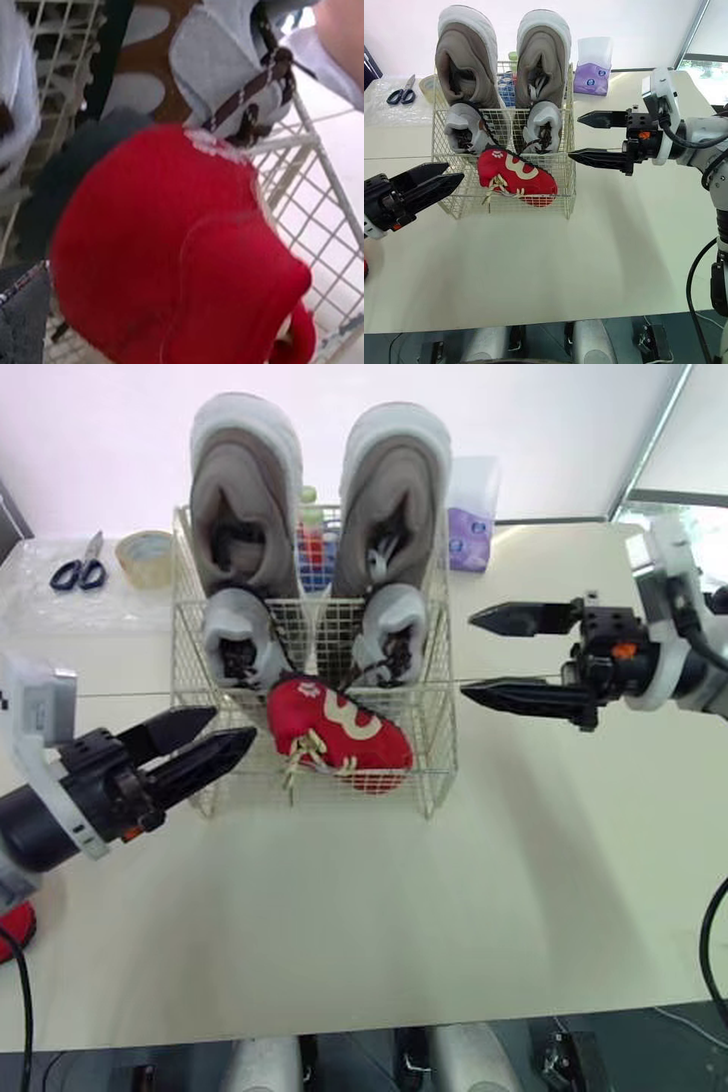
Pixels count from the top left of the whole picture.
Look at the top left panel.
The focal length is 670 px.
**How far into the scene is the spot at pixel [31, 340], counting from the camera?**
4 in.

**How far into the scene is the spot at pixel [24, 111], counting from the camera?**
6 in.

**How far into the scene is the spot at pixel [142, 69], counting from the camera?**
9 in.

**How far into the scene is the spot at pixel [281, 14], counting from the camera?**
9 in.

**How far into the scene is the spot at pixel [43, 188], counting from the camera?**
7 in.

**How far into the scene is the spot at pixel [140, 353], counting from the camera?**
6 in.

